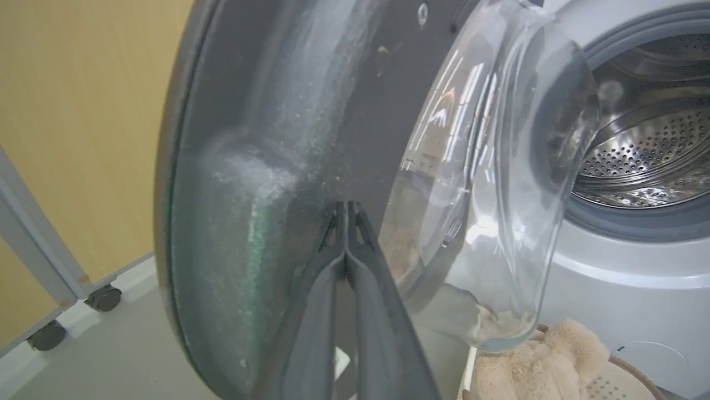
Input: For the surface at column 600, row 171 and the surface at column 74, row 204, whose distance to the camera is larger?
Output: The surface at column 600, row 171
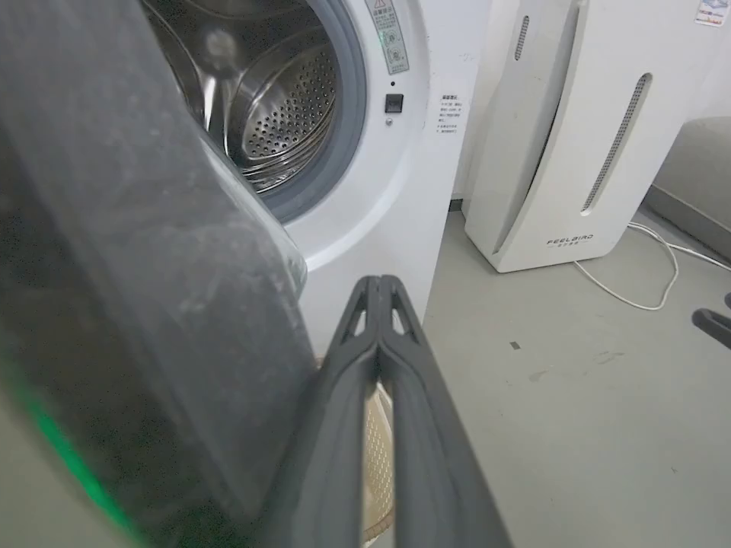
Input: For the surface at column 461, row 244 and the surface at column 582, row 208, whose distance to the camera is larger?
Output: The surface at column 461, row 244
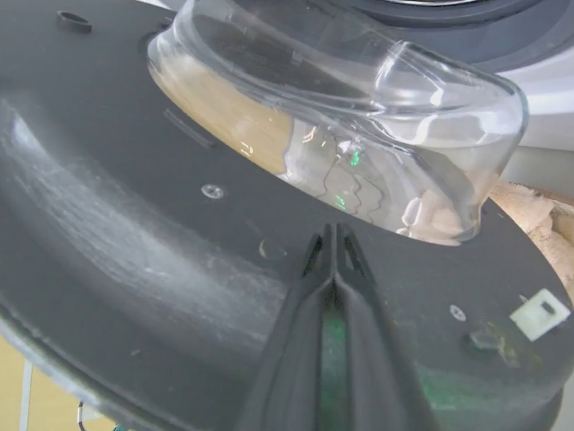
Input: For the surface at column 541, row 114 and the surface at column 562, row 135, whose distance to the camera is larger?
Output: The surface at column 562, row 135
